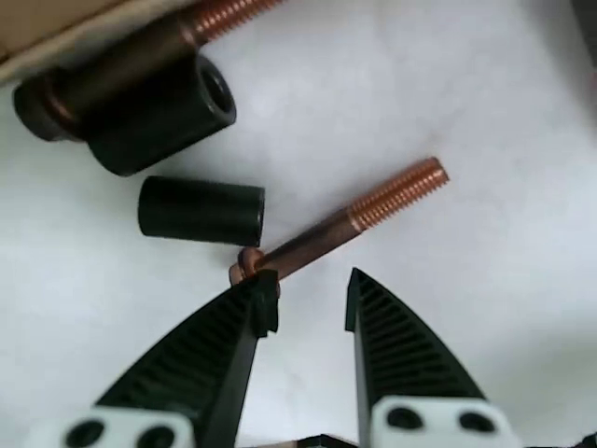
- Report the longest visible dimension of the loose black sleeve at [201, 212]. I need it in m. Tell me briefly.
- Estimated 0.036 metres.
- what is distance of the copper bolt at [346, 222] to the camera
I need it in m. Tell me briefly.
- 0.135 metres.
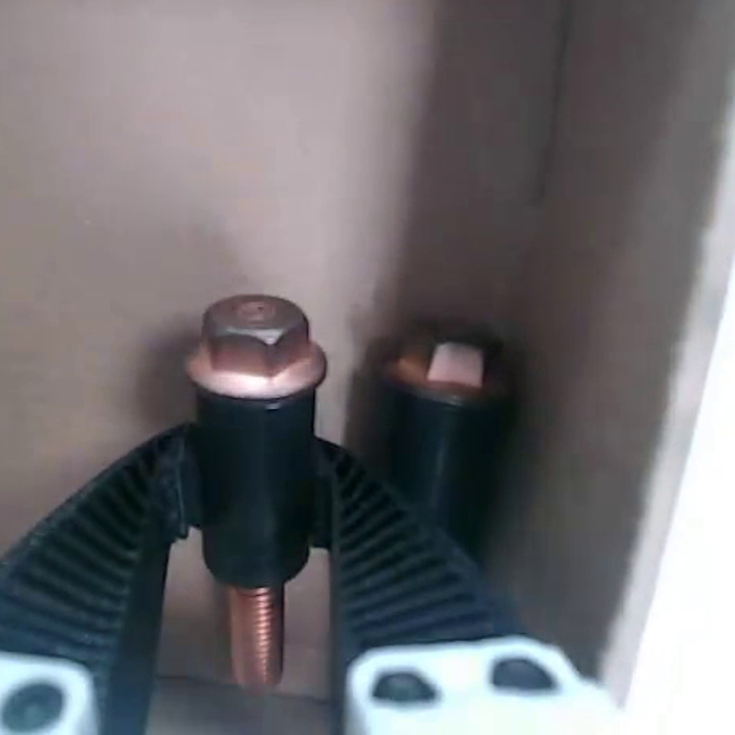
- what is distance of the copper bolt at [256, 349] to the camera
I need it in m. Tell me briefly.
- 0.108 metres.
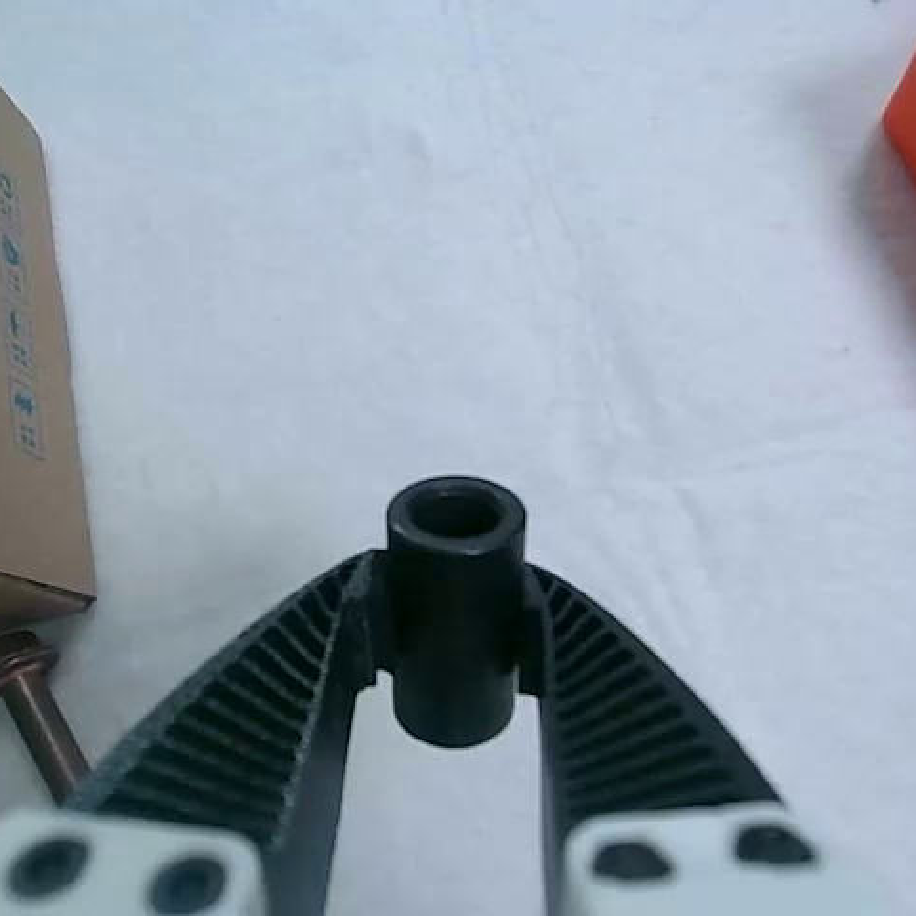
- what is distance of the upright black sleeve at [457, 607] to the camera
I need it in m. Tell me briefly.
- 0.126 metres.
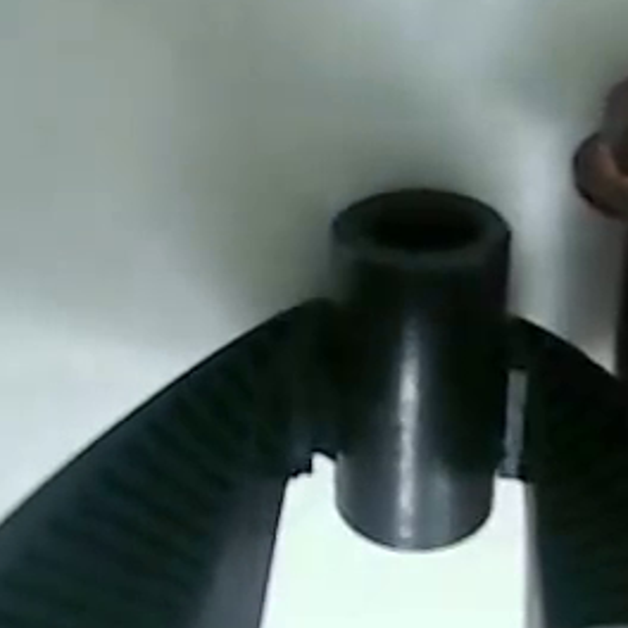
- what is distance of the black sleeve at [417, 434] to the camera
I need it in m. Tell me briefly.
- 0.123 metres.
